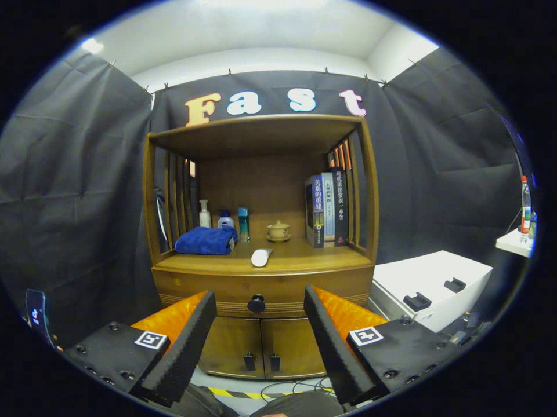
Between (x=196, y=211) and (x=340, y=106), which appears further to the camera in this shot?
(x=340, y=106)

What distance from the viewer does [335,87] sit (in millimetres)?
1125

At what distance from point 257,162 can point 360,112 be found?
38.35 inches

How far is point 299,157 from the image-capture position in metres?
0.784

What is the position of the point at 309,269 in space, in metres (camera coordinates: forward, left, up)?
(0.408, -0.073, -0.158)

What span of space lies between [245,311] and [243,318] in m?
0.034

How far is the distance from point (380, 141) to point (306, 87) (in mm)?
704

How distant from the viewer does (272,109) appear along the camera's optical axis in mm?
1137

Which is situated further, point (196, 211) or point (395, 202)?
point (395, 202)

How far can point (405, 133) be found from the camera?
1152 mm

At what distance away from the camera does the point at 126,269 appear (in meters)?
0.759

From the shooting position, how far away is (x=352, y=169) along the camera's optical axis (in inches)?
20.72

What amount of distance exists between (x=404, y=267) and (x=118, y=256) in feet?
4.534

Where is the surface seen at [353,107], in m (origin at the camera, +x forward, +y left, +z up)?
(1.126, -0.571, 0.851)

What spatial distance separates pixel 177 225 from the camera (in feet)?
1.836

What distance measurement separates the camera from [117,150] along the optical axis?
2.648 ft

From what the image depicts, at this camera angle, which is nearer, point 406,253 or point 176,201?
point 176,201

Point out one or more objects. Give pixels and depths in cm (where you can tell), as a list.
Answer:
- white box [430, 287]
- countertop stand bottles [205, 215]: 73.0 cm
- wooden cabinet [261, 278]: 39.3 cm
- folded blue towel [206, 240]: 53.7 cm
- round black knob [256, 303]: 35.2 cm
- saucer [278, 240]: 68.5 cm
